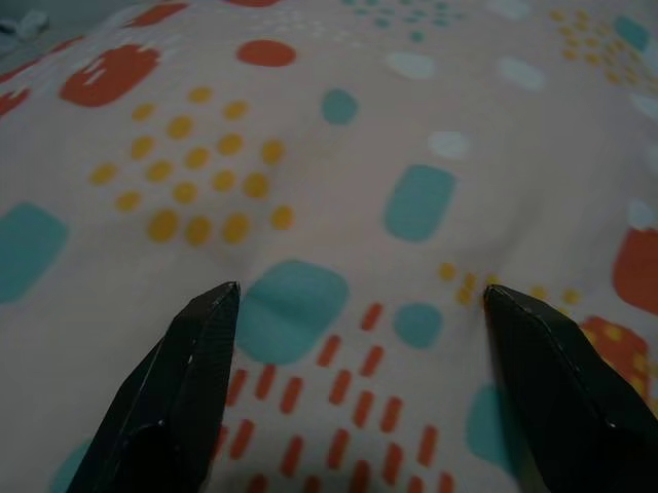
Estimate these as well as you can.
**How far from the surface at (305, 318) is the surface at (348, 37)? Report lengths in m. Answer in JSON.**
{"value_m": 0.116}

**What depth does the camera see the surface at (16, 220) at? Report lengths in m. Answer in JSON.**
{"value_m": 0.108}

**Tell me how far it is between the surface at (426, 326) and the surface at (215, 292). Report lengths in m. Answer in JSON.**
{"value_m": 0.051}

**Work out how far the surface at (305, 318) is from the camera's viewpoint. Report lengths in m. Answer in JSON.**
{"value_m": 0.100}

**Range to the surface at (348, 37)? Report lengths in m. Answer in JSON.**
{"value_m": 0.162}

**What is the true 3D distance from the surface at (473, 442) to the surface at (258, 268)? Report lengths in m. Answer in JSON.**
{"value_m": 0.064}

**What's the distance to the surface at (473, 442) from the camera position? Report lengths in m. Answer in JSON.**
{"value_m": 0.094}

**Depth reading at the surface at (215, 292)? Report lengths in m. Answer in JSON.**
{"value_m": 0.096}

